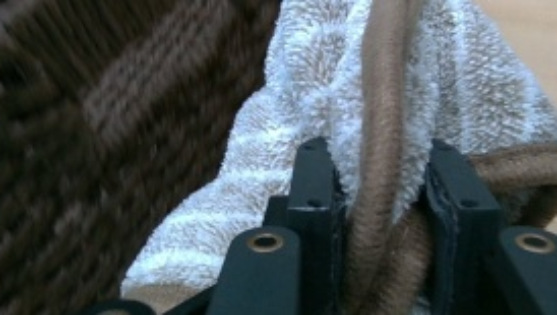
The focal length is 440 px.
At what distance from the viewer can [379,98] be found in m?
0.086

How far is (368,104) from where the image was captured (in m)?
0.088

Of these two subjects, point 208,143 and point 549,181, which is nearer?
point 549,181

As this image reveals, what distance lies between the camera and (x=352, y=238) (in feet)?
0.271

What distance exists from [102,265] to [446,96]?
164 mm

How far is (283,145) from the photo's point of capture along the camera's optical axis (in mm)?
117

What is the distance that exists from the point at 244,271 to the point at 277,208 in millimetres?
23

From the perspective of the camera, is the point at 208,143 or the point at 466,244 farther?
the point at 208,143

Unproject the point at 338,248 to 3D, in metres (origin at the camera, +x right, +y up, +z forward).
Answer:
(0.011, -0.017, 0.081)

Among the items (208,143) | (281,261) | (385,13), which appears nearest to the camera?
(281,261)

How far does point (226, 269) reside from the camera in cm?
6.5

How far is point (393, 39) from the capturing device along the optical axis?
90mm

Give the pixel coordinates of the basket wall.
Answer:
(57,72)

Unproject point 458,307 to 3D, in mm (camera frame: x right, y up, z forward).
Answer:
(32, -27, 75)

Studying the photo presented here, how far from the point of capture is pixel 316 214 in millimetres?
76

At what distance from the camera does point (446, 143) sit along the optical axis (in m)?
0.102

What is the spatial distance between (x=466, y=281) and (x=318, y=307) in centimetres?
2.6

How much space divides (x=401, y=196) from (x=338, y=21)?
0.052 m
